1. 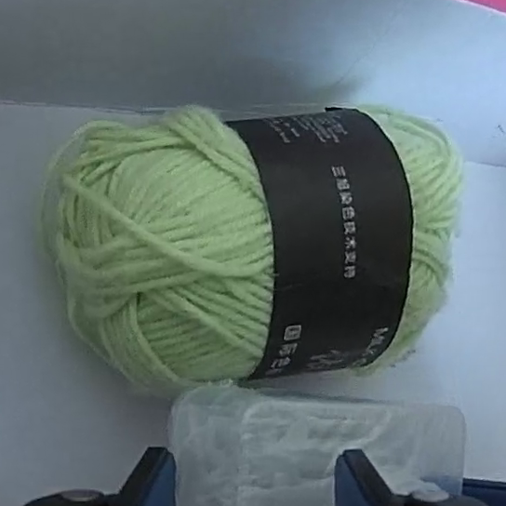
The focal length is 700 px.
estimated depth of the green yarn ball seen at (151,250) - 15.7 centimeters.
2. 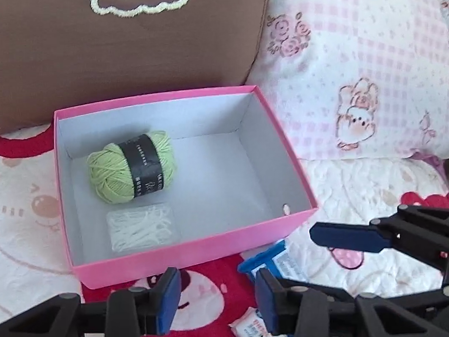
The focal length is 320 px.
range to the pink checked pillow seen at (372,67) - 47.7 centimeters.
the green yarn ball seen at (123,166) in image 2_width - 7.2 centimeters.
